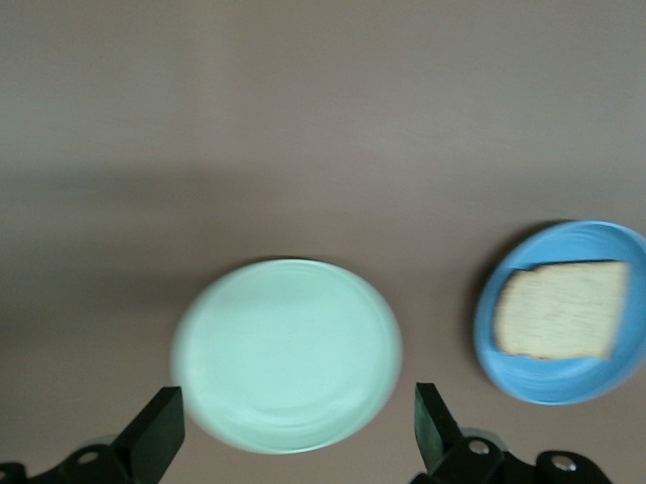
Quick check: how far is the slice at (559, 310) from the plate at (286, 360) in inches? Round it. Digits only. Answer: 11
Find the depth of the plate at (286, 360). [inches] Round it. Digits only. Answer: 15
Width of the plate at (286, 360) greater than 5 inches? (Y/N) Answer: Y
